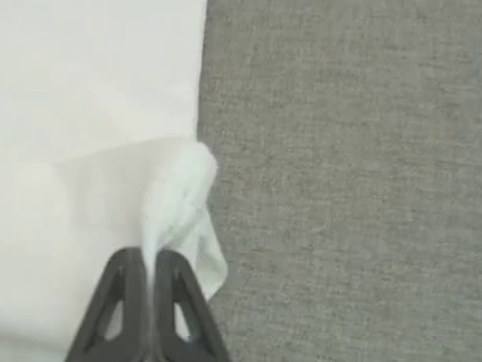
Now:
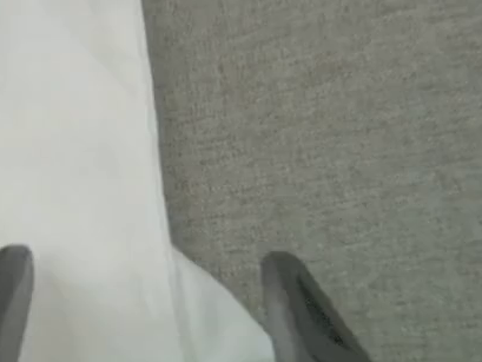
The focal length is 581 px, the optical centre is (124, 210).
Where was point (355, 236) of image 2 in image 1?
[320, 195]
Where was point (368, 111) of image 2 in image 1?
[356, 112]
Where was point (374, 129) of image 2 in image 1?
[356, 125]
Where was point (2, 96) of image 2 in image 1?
[86, 1]
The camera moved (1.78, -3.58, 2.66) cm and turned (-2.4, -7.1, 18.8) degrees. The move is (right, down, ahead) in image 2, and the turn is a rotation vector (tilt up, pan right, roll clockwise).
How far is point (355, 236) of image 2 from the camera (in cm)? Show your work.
Match in image 1: (320, 195)
Lens distortion: small
Without the rotation = (320, 195) rotated by (2.4, 7.1, -18.8) degrees = (383, 92)
Parallax in y = 92 − 236 = -144 px
Pixels from centre = 92 − 210 = -118 px
Depth = (focal length × move down − pixels from centre × move ahead) ÷ parallax = (581 × (-3.58) − (-118) × 2.66) ÷ (-144) = (-2079.98 − (-313.88)) ÷ (-144) = -1766.1 ÷ (-144) = 12.3 cm
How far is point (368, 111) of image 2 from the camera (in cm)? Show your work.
Match in image 1: (356, 112)
Lens distortion: small
Without the rotation = (356, 112) rotated by (2.4, 7.1, -18.8) degrees = (394, -6)
Parallax in y = -6 − 111 = -117 px
Pixels from centre = -6 − 210 = -216 px
Depth = (focal length × move down − pixels from centre × move ahead) ÷ parallax = (581 × (-3.58) − (-216) × 2.66) ÷ (-117) = (-2079.98 − (-574.56)) ÷ (-117) = -1505.42 ÷ (-117) = 12.9 cm
